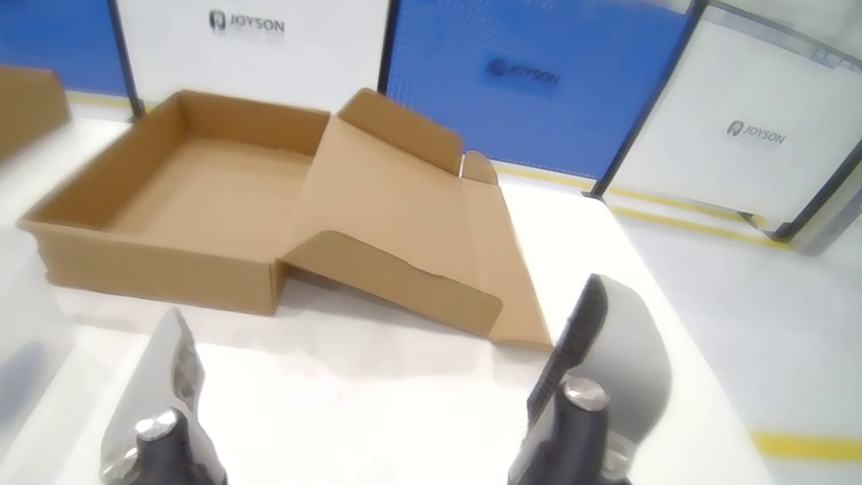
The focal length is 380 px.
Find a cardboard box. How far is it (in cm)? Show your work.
Pixel: (213, 195)
Edges: (81, 173), (511, 226)
Size in pixels = √((511 - 81)² + (226 - 173)²) = 433 px
Physical size ≈ 48.9 cm
Distance = focal length × physical size / size in pixels = 380 × 48.9 / 433 = 42.9 cm
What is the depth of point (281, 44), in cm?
202.7
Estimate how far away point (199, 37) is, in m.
2.030
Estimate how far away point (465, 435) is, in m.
0.290
